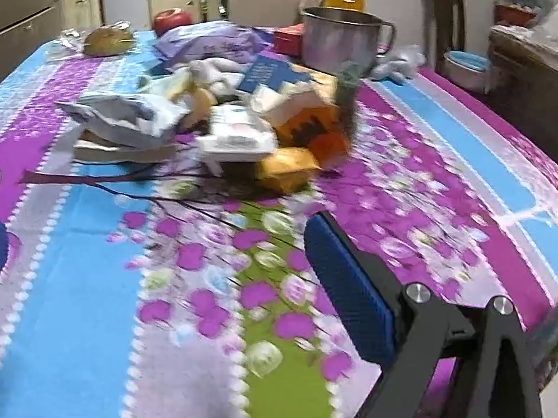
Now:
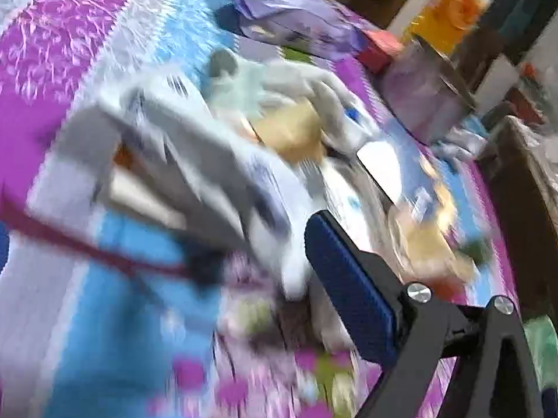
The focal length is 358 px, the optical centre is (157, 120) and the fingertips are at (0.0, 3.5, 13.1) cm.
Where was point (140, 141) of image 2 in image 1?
[83, 118]
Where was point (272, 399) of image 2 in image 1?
[203, 228]
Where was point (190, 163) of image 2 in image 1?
[108, 115]
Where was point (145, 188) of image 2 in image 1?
[96, 143]
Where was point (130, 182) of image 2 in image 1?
[87, 144]
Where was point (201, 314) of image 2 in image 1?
[141, 193]
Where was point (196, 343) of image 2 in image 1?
[138, 206]
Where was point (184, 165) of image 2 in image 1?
[104, 117]
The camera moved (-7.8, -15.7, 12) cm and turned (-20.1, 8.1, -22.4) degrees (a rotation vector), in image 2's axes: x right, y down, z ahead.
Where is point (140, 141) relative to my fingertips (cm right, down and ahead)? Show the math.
Match in image 1: (83, 118)
Lens distortion: small
With the camera's turn undone = (83, 118) rotated by (20.1, -8.1, 22.4) degrees = (54, -57)
Shift in y = -57 - 141 = -198 px
Pixels from centre = -57 - 120 = -177 px
Depth = (focal length · move down - pixels from centre · move ahead) / shift = (358 · (-15.7) - (-177) · 12) / (-198) = (-5620.6 - (-2124)) / (-198) = -3496.6 / (-198) = 17.7 cm
Right of the camera = (x - centre x) · depth / focal length = (140 - 157) · 17.7 / 358 = -0.8 cm
Down from the camera = (y - centre y) · depth / focal length = (141 - 120) · 17.7 / 358 = 1.0 cm
Offset = (right, down, depth) - fingertips = (-0.8, 1.0, 17.7) - (0.0, 3.5, 13.1) = (-0.8, -2.5, 4.6) cm
Is that point where the fingertips would close? no
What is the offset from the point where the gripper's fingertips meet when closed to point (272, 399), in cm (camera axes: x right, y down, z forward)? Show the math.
Match in image 1: (203, 228)
Lens distortion: too large to triangulate
Depth ≈ 13.8 cm
Right of the camera ≈ 6.1 cm
Down from the camera ≈ 14.7 cm
Offset = (right, down, depth) - fingertips = (6.1, 14.7, 13.8) - (0.0, 3.5, 13.1) = (6.1, 11.2, 0.7) cm
Is that point where the fingertips would close? no
